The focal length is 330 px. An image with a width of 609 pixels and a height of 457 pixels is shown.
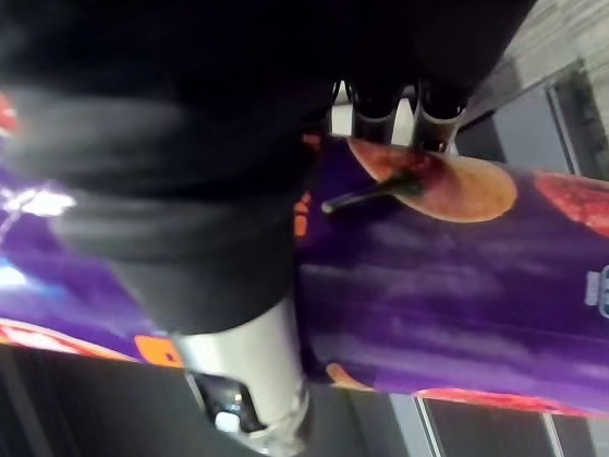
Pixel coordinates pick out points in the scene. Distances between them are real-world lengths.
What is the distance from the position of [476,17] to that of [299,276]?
0.07 metres

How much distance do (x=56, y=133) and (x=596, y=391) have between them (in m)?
0.13

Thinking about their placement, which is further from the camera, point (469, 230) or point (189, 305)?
point (469, 230)

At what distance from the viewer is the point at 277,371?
0.07m

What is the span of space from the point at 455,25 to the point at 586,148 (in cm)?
70.1

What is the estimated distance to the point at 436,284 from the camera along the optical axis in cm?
8.3

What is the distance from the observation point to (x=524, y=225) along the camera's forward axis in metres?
0.09

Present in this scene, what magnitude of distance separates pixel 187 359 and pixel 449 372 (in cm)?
6.5

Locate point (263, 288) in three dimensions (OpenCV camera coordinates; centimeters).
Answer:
(-0.8, 1.2, 6.6)

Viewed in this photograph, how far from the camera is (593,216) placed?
89 millimetres

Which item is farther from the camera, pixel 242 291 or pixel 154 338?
pixel 154 338

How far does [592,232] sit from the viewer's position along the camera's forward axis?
86mm

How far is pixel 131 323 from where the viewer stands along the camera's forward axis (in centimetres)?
8.5

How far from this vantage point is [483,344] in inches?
3.19

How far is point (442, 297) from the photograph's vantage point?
8.2 cm

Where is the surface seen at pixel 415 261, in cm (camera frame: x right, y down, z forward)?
(2.9, 0.8, 8.4)

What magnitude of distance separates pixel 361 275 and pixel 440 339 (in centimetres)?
2.6

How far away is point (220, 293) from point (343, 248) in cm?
3.6

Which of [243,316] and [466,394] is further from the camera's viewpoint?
[466,394]

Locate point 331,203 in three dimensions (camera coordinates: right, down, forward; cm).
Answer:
(0.7, -0.7, 8.9)

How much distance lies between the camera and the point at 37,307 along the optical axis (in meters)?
0.09
